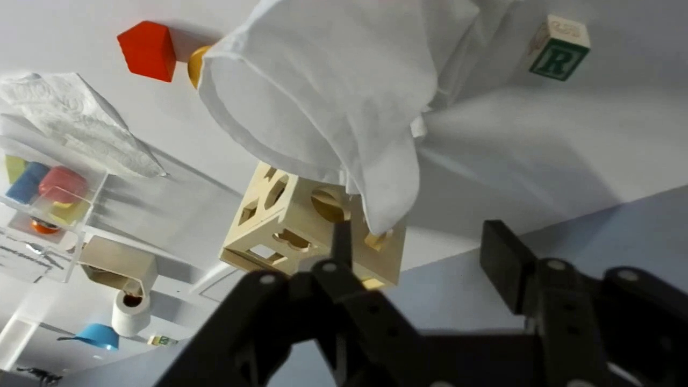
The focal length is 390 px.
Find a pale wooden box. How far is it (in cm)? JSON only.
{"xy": [309, 225], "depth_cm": 34.7}
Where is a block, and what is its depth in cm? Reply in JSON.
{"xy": [560, 51], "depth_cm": 27.7}
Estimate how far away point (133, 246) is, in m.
0.836
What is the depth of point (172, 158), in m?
0.539
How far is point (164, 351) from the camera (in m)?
1.653
